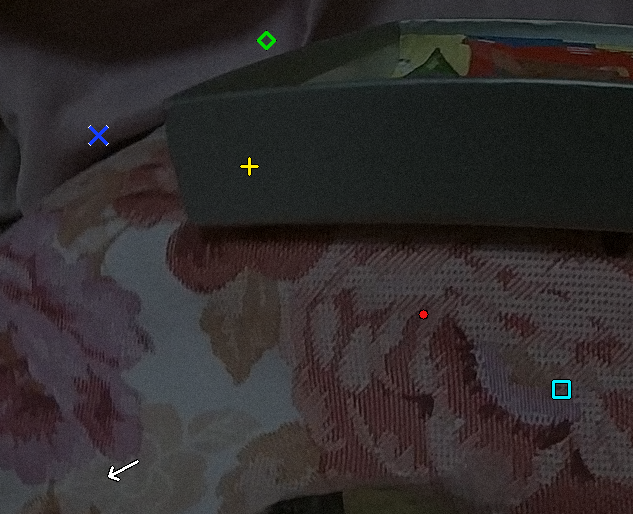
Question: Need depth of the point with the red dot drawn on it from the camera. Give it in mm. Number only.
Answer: 167

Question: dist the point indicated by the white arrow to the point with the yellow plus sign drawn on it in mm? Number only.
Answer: 100

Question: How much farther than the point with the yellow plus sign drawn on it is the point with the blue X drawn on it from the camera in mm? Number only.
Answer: 149

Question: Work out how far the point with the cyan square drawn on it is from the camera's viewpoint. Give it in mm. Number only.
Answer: 154

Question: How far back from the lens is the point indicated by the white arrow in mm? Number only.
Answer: 180

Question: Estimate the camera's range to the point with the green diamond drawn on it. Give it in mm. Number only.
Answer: 372

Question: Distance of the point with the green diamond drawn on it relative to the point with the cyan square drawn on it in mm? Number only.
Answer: 288

